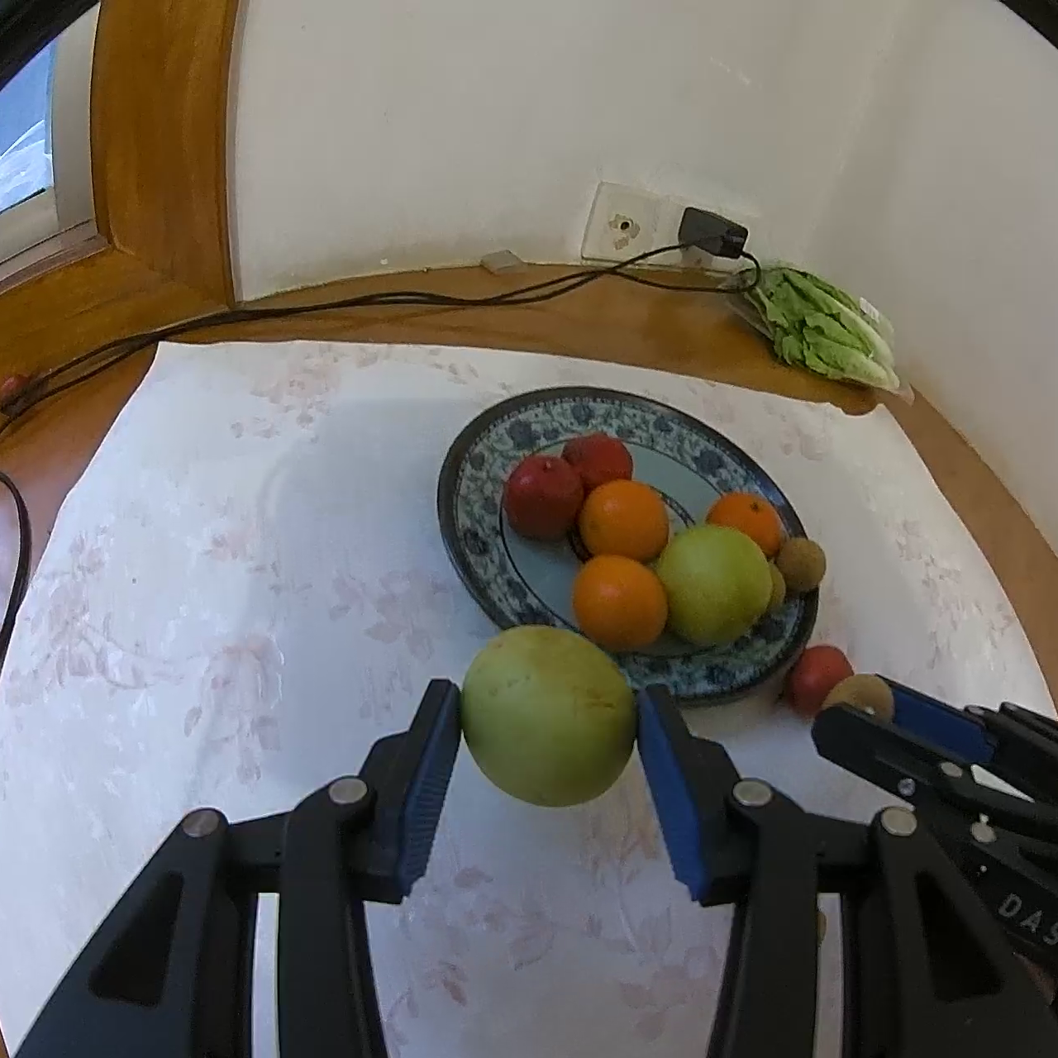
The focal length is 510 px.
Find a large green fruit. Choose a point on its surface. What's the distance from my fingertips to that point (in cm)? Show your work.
Where the fingertips would meet: at (543, 696), depth ≈ 13.1 cm
Large green fruit: at (545, 702), depth ≈ 10.6 cm
Ahead = object depth − fingertip depth = 10.6 − 13.1 = -2.5 cm
Right of the fingertips ≈ 0.0 cm
Down from the fingertips ≈ -0.5 cm
Total distance = √(ahead² + right² + down²) = √((-2.5)² + 0.0² + (-0.5)²) = 2.5 cm
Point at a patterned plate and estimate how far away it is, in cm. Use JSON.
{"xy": [521, 579], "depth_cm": 19.4}
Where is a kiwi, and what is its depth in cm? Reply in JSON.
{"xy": [802, 561], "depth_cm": 20.0}
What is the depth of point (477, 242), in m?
0.39
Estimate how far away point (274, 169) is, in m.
0.24
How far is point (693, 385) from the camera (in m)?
0.34
